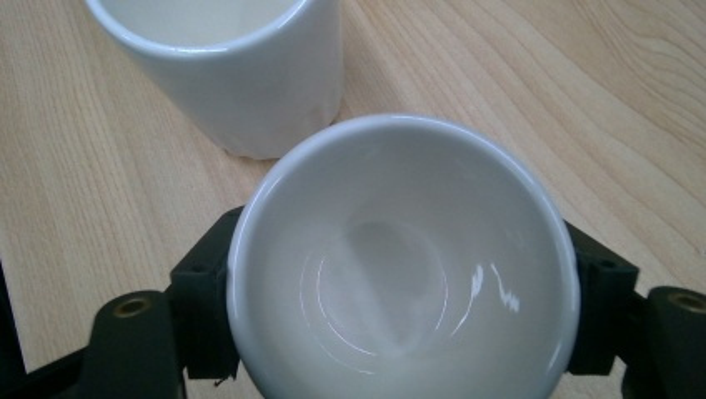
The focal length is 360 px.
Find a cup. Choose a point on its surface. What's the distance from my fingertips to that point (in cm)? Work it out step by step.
Where the fingertips would meet: pixel (381, 220), depth ~ 11.2 cm
Cup: pixel (403, 295), depth ~ 10.0 cm
Forward = object depth - fingertip depth = 10.0 - 11.2 = -1.2 cm
Right of the fingertips ~ 0.5 cm
Down from the fingertips ~ 2.0 cm
Straight-line distance = sqrt(forward**2 + right**2 + down**2) = sqrt((-1.2)**2 + 0.5**2 + 2.0**2) = 2.4 cm
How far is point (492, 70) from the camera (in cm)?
15.5
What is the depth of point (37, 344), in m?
0.127
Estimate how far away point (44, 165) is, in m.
0.146
